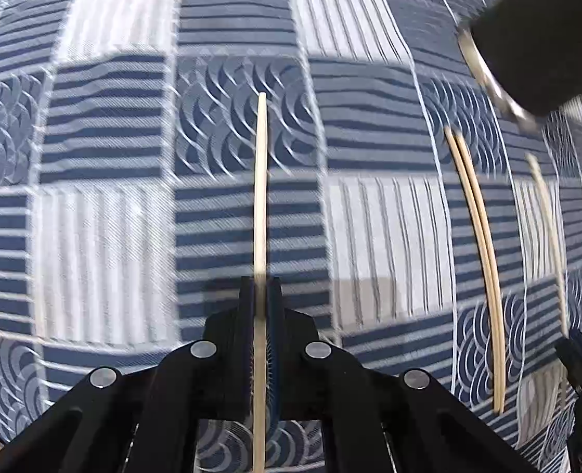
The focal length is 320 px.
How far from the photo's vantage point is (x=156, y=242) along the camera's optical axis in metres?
0.118

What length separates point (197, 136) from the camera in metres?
0.126

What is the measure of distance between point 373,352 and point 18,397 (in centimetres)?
16.6

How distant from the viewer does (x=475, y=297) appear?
0.499 feet

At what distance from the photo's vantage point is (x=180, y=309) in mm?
117

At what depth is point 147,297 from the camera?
0.376ft

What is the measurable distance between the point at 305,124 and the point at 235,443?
5.73 inches

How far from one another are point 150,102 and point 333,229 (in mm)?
99

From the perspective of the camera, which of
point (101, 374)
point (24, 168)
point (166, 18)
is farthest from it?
point (166, 18)

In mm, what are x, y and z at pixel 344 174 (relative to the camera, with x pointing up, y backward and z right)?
(28, -140, 24)

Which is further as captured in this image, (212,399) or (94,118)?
(94,118)

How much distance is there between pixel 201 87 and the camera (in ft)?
0.423

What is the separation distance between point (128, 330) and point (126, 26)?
0.149 metres

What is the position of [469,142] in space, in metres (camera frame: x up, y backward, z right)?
(0.053, -0.164, 0.109)

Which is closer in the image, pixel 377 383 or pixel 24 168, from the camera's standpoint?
pixel 377 383

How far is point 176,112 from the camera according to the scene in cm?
12.5

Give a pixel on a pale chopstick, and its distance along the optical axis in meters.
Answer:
[260,202], 0.126 meters

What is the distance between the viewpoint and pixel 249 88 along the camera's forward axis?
134 mm
